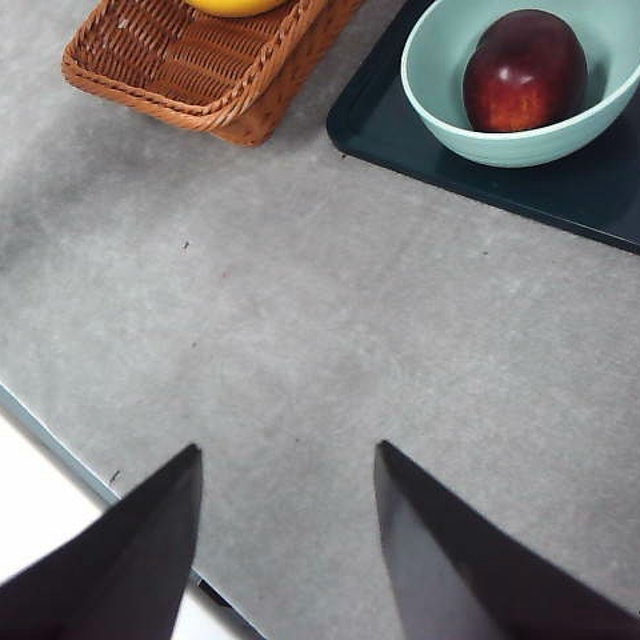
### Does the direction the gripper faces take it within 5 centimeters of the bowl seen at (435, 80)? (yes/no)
No.

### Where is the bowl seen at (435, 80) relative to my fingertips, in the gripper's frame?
8.5 centimeters right / 7.4 centimeters up / 26.5 centimeters forward.

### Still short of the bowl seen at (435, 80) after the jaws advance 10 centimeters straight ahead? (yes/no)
Yes.

